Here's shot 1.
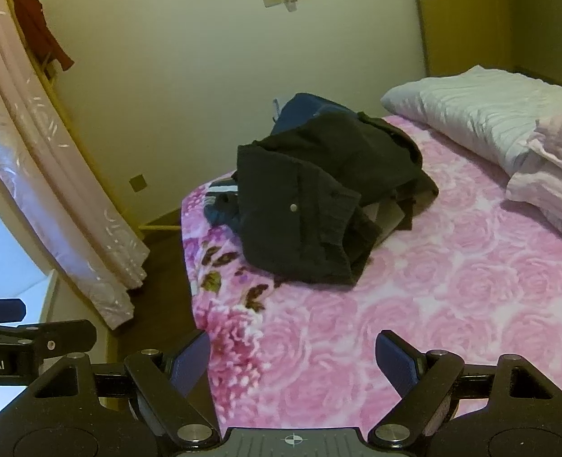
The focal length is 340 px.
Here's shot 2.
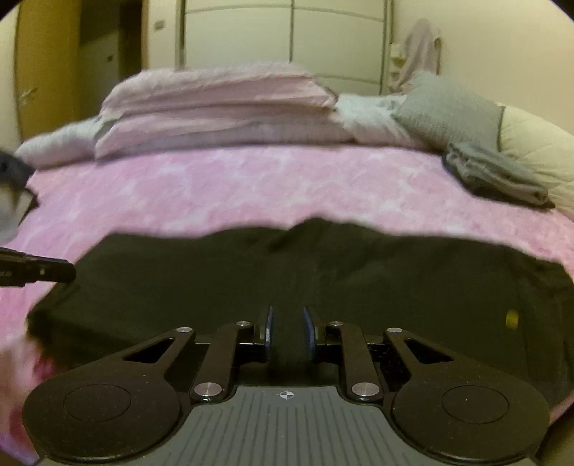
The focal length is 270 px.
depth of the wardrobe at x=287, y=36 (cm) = 168.8
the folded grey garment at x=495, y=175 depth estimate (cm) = 51.2
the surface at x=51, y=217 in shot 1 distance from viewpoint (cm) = 99.1
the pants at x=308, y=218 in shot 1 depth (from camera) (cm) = 60.9
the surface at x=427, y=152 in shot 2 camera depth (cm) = 81.0
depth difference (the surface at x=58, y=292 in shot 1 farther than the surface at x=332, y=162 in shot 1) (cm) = 46.2
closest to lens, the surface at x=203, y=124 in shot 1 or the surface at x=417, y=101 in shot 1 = surface at x=417, y=101 in shot 1
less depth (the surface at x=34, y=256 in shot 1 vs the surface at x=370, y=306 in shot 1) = surface at x=370, y=306 in shot 1
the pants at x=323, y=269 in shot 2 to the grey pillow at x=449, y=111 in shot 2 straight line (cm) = 86.4
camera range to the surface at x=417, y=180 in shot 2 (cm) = 58.2
